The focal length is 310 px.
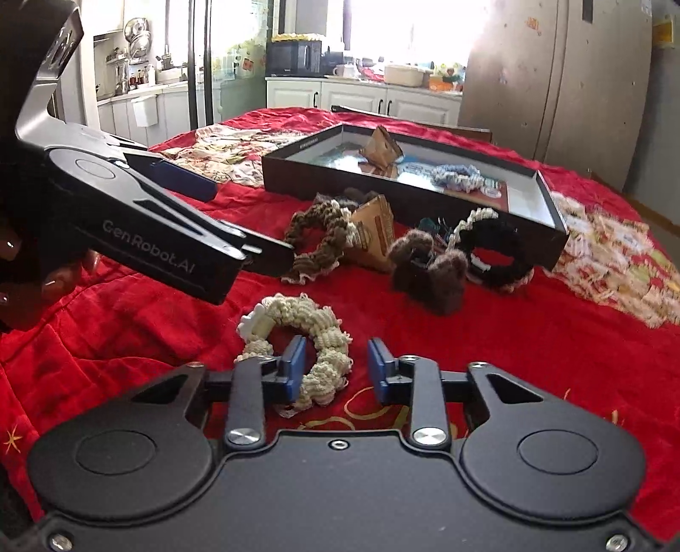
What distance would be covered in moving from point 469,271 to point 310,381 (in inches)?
6.31

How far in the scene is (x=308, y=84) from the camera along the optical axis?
6.062 ft

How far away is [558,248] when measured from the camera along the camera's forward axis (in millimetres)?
236

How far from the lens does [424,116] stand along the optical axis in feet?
5.458

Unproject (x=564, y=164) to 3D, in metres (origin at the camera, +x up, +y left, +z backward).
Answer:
(0.477, -1.045, -1.132)

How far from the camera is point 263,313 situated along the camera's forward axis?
15.5cm

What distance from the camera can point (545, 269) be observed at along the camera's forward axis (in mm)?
249

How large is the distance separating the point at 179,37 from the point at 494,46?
328.6cm

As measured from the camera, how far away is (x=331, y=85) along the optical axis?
5.893 feet

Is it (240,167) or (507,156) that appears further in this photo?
(507,156)

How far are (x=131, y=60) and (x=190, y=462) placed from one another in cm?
428.4

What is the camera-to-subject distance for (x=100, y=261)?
0.221 meters

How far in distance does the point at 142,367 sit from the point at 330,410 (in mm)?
106

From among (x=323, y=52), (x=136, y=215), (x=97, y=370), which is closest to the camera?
(x=136, y=215)

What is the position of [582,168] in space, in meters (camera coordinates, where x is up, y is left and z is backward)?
(0.460, -1.135, -1.092)

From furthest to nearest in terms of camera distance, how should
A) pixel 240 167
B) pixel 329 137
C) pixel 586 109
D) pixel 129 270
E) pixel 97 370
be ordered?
pixel 586 109, pixel 329 137, pixel 240 167, pixel 129 270, pixel 97 370

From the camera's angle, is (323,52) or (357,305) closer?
(357,305)

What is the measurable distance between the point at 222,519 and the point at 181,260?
8.0 centimetres

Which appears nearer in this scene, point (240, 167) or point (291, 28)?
point (240, 167)

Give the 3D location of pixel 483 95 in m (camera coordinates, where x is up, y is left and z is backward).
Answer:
(0.778, -0.657, -1.175)

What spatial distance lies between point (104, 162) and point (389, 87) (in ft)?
6.279

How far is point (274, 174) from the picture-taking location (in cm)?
32.9

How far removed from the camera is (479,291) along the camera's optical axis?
8.70 inches
